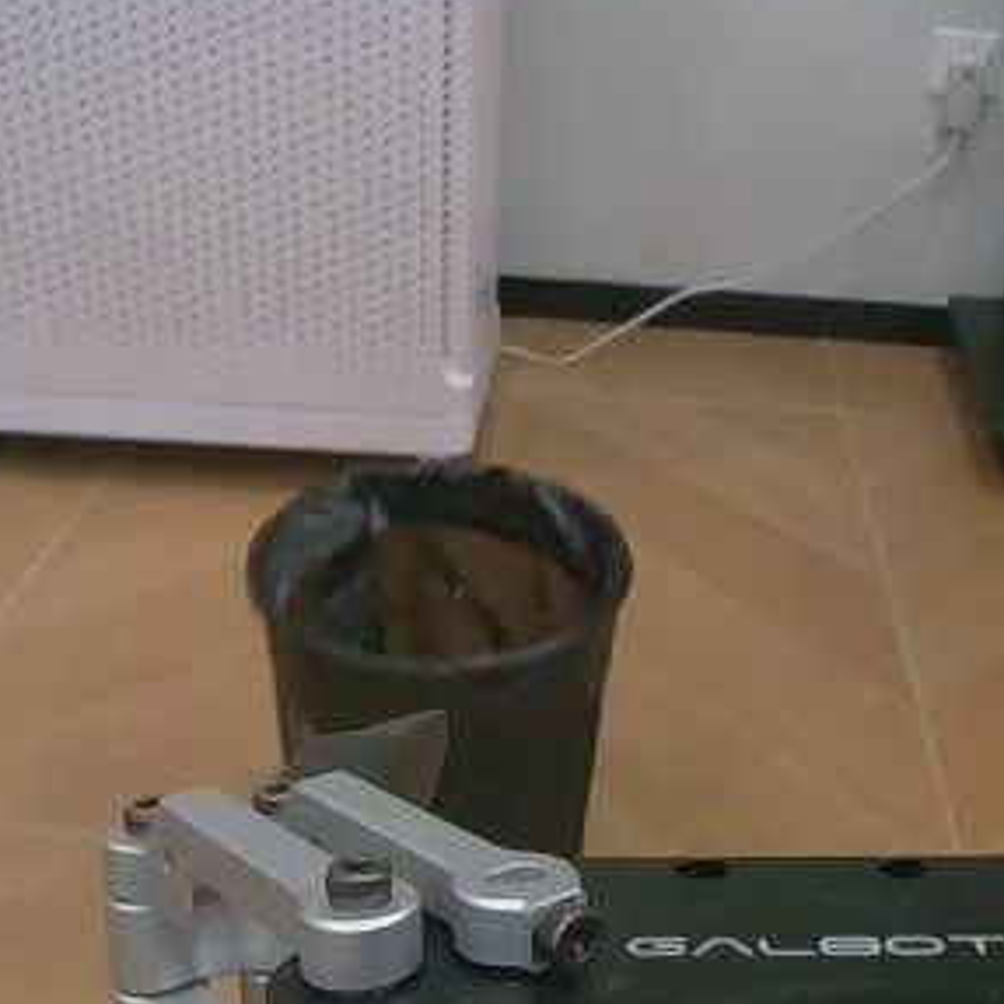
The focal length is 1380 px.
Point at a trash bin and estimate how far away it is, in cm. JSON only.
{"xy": [460, 592], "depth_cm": 96.7}
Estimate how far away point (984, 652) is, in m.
1.271
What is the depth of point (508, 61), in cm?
176.3
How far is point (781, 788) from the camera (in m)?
1.075
